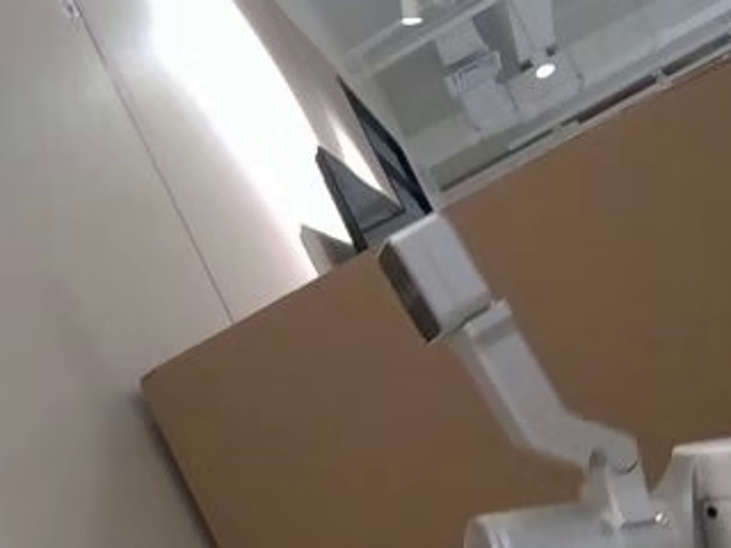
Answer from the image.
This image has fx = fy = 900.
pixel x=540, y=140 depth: 4.46 metres.
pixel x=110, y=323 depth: 1.12 metres.
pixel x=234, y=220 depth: 1.75 metres.
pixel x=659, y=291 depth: 0.81 metres.
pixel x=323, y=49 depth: 4.20 metres.
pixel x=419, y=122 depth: 4.62 metres.
